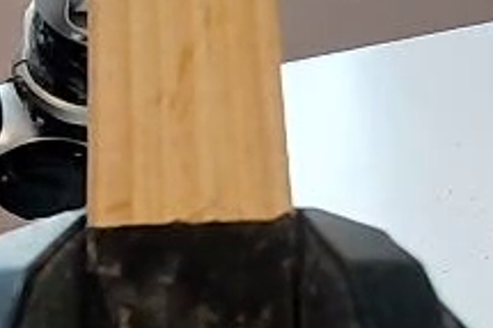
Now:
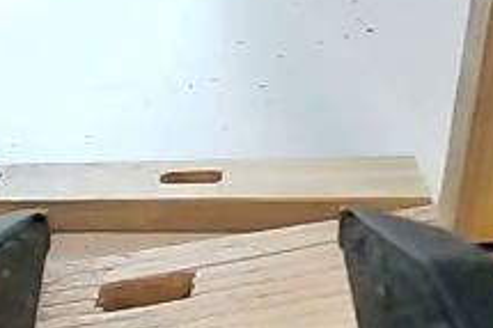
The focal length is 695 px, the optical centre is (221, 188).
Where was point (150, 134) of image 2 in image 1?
out of view
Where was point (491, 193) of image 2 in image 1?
out of view
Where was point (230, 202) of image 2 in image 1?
out of view
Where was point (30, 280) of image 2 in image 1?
on the gripper
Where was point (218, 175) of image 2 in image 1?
out of view
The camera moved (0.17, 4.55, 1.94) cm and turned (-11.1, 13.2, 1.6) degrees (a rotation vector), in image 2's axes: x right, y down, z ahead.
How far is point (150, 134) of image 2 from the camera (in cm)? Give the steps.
In image 1: out of view, so can't triangulate
Estimated depth ~ 39.9 cm
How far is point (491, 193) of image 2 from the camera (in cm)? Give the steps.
In image 1: out of view, so can't triangulate
Estimated depth ~ 24.5 cm
